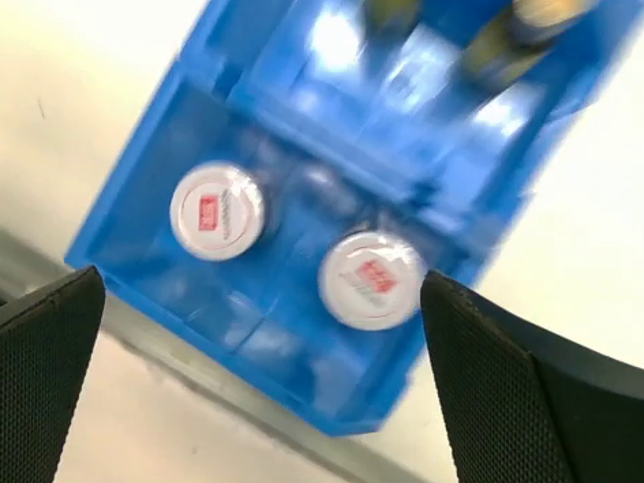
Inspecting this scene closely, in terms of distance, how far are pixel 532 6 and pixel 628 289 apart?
25.1 centimetres

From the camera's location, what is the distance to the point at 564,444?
0.077 m

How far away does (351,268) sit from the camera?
0.332 m

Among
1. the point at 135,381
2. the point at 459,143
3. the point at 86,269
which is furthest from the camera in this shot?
the point at 135,381

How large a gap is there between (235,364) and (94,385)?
0.632 ft

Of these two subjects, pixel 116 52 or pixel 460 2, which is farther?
pixel 116 52

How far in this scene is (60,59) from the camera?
440 mm

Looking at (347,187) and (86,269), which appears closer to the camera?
(86,269)

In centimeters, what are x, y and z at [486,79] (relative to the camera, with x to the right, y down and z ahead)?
(11.2, -11.1, 37.0)

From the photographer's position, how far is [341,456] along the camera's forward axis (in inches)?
17.43

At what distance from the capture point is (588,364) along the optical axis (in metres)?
0.086

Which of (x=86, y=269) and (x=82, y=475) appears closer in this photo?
(x=86, y=269)

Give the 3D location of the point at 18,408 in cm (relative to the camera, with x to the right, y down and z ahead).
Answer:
(-5.9, 3.3, 10.1)

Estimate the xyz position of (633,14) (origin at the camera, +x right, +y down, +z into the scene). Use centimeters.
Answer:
(20.3, -14.9, 35.6)

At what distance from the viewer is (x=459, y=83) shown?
41.6cm

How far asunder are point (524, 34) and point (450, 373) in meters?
0.227

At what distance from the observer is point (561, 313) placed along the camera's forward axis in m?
0.424

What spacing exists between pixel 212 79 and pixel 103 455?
1.108 feet

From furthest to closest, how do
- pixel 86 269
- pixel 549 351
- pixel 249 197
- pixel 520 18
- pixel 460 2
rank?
1. pixel 460 2
2. pixel 249 197
3. pixel 520 18
4. pixel 86 269
5. pixel 549 351

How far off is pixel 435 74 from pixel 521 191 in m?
0.117

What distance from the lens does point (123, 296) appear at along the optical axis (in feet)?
1.102

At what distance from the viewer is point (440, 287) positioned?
0.135m

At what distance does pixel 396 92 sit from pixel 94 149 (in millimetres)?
257
